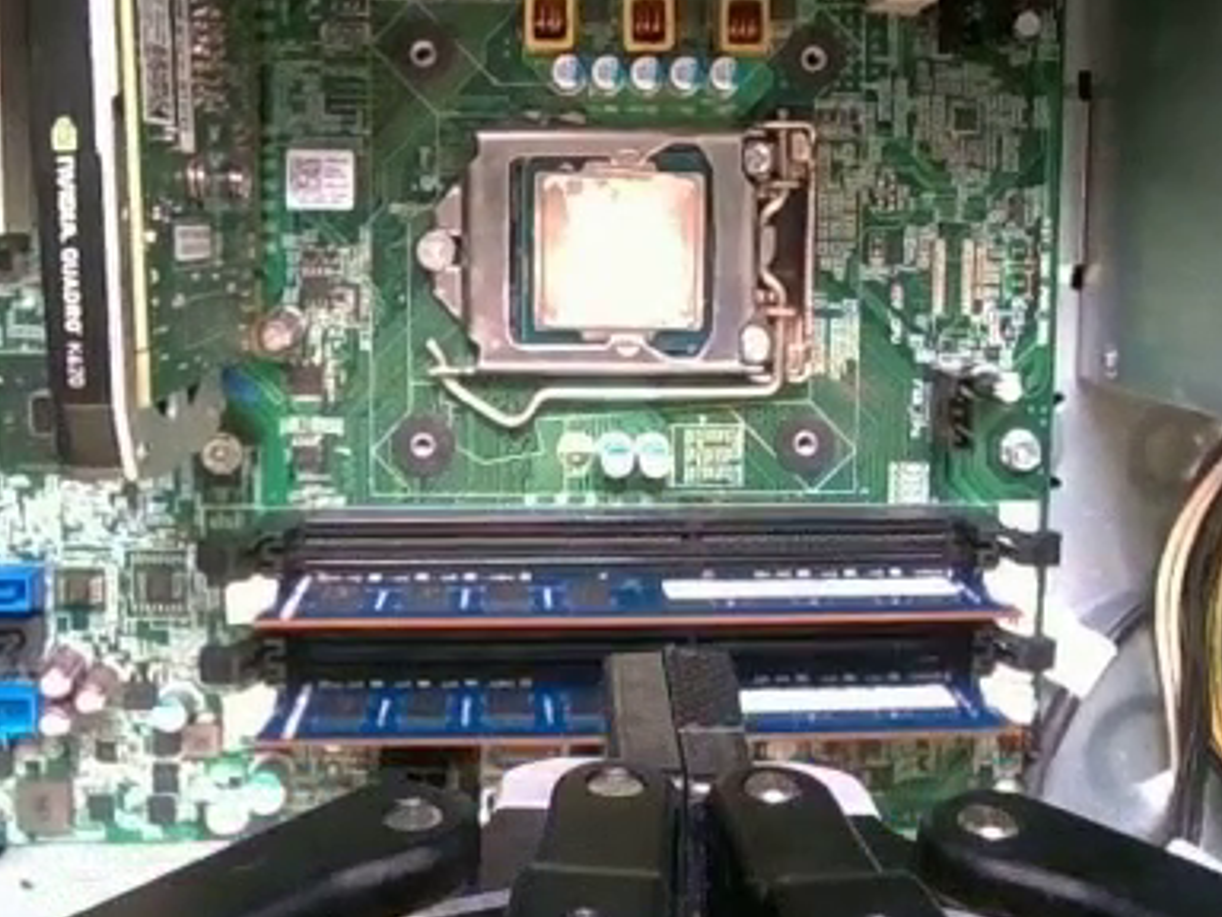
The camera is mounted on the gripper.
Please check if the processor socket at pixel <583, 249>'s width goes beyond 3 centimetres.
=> Yes
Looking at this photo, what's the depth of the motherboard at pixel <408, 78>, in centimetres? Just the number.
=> 24.1
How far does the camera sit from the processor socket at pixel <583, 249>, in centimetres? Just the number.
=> 23.9
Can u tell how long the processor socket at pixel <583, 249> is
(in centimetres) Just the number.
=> 7.5
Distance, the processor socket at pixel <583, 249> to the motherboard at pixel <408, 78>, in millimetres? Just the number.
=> 47
